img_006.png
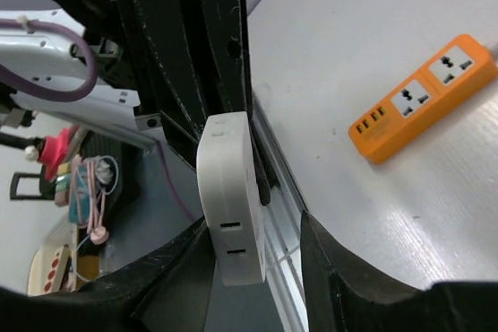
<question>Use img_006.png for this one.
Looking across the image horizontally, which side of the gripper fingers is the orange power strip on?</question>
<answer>right</answer>
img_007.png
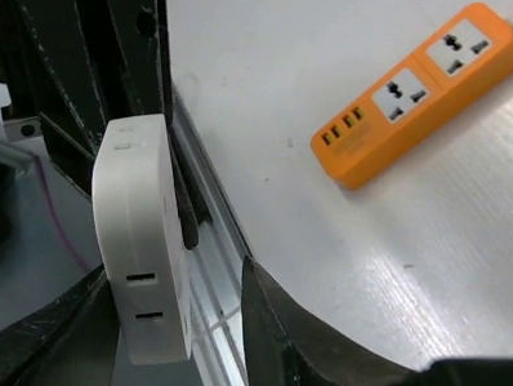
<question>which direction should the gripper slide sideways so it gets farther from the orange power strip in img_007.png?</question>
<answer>left</answer>
